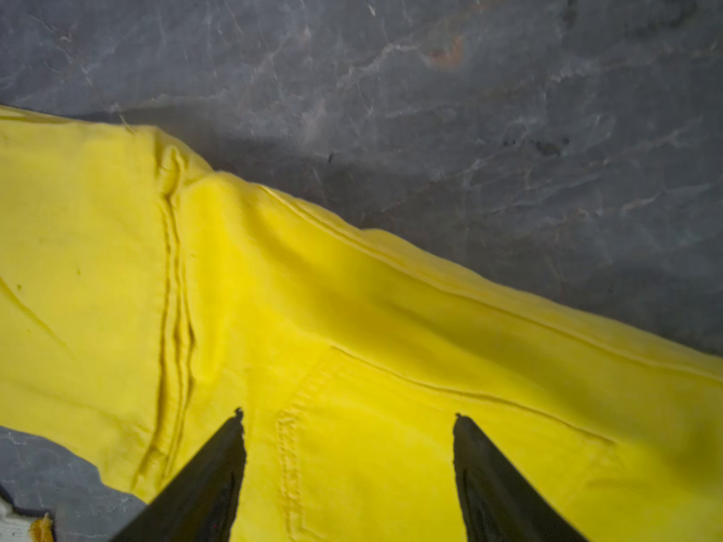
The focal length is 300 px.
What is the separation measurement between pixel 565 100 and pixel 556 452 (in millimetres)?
155

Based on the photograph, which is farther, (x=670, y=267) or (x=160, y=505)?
(x=670, y=267)

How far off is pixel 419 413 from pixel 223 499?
0.106 meters

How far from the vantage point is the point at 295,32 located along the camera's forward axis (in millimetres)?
172

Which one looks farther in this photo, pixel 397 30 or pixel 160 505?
pixel 397 30

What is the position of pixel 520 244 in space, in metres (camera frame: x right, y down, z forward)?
(0.079, -0.012, 0.156)

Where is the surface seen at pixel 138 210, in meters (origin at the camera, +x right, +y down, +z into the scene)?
(-0.143, -0.036, 0.185)

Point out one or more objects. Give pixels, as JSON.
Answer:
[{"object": "trousers", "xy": [308, 291]}]

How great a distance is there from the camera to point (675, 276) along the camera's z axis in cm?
14.4

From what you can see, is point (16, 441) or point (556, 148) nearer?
point (556, 148)

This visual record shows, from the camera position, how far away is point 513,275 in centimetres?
15.8

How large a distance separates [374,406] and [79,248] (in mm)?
225

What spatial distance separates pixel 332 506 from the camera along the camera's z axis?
180 mm

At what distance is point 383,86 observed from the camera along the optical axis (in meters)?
0.164

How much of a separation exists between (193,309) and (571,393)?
0.671 ft

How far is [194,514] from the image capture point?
0.224ft

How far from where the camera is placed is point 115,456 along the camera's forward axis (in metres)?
0.215

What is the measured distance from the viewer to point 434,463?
0.167m
